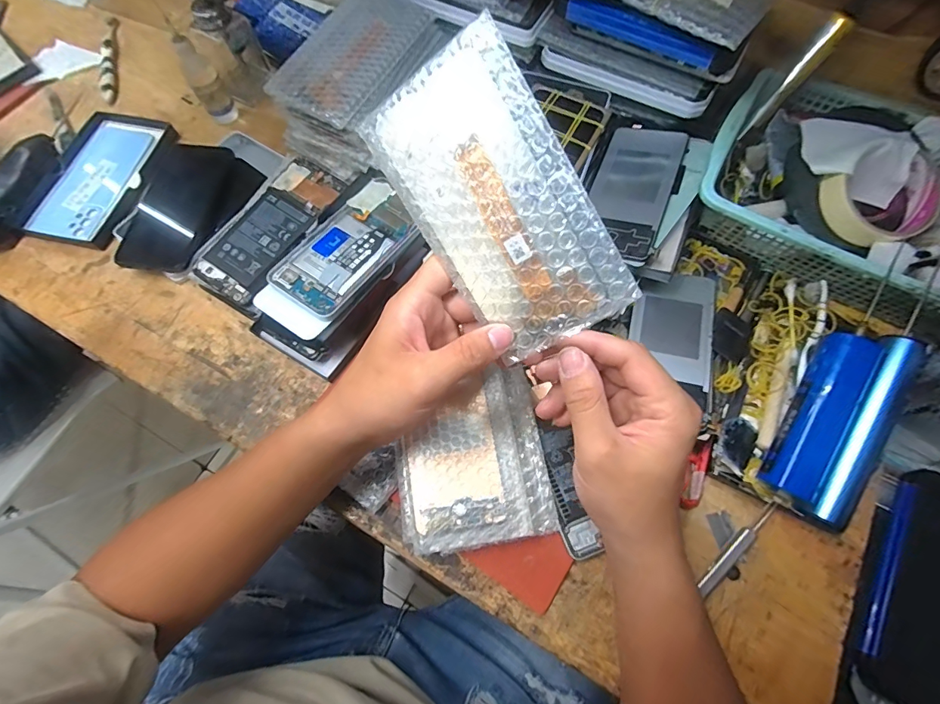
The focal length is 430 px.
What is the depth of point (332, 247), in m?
0.39
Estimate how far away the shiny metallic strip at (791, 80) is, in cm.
39.0
